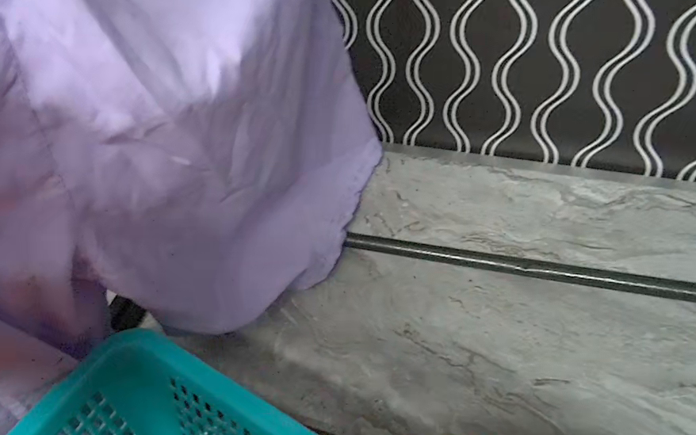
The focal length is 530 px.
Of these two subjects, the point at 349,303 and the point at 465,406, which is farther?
the point at 349,303

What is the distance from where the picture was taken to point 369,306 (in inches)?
18.62

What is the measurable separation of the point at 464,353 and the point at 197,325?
20.9 cm

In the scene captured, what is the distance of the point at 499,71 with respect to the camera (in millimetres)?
567

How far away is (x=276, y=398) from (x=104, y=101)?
0.255 meters

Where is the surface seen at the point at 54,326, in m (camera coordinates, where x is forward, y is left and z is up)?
(0.320, 0.198, -0.067)

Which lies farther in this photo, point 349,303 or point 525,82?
point 525,82

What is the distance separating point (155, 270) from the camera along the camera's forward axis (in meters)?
0.356

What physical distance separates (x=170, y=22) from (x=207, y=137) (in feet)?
0.202

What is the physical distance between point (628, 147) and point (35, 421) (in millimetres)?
551

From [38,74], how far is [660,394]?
1.401 ft

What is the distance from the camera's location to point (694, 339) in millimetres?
436

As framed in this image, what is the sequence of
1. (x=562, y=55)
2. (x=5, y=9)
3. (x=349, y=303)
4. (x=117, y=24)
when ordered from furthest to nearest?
(x=562, y=55) → (x=349, y=303) → (x=117, y=24) → (x=5, y=9)

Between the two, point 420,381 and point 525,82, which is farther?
point 525,82

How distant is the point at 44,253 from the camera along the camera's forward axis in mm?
287

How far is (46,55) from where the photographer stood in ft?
0.764

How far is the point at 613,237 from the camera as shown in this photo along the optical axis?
0.511 m

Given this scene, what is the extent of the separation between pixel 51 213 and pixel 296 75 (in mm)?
185

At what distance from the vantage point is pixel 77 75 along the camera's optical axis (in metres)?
0.242

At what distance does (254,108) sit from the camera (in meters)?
0.338

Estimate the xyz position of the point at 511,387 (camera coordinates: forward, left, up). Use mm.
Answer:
(413, -113, -117)

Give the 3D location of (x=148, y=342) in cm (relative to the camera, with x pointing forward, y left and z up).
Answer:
(33.1, 13.4, -7.8)

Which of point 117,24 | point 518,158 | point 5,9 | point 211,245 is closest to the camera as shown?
point 5,9
